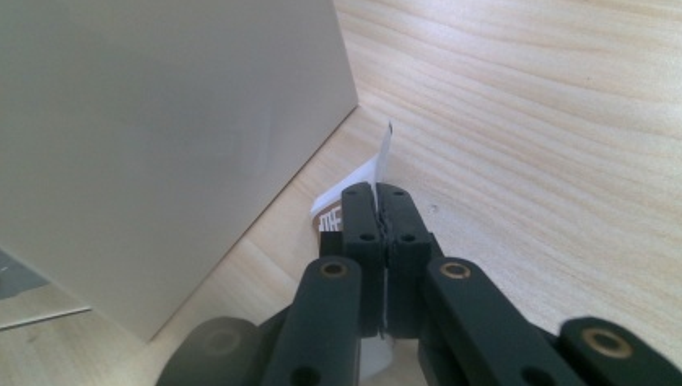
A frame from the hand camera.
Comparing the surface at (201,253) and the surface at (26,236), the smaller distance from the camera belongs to the surface at (26,236).
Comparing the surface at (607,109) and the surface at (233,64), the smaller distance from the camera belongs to the surface at (233,64).
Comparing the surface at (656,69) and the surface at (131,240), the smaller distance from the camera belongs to the surface at (131,240).
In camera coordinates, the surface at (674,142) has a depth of 12.0 cm.
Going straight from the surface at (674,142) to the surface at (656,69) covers 3.5 cm.
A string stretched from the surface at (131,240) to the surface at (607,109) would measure 16.8 cm.
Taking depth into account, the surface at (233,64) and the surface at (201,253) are 6.5 cm apart.
